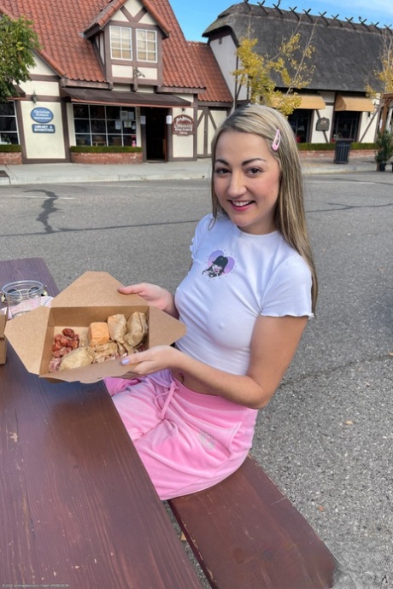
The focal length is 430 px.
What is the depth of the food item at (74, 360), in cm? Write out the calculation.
Endpoints: (59, 363), (94, 355)
True span ≈ 10.6 cm
Span in the image = √((94 - 59)² + (363 - 355)²) = 36 px
Depth = focal length × true span / span in the image = 430 × 10.6 / 36 = 126.6 cm
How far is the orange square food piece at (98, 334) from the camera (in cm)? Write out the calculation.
Endpoints: (95, 322), (95, 347)
True span ≈ 8.2 cm
Span in the image = 347 - 322 = 25 px
Depth = focal length × true span / span in the image = 430 × 8.2 / 25 = 141.0 cm
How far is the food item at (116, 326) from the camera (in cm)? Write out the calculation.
Endpoints: (117, 313), (117, 342)
True span ≈ 9.5 cm
Span in the image = 342 - 313 = 29 px
Depth = focal length × true span / span in the image = 430 × 9.5 / 29 = 140.9 cm
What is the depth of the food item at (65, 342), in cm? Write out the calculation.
Endpoints: (63, 329), (63, 356)
True span ≈ 8.9 cm
Span in the image = 356 - 329 = 27 px
Depth = focal length × true span / span in the image = 430 × 8.9 / 27 = 141.7 cm
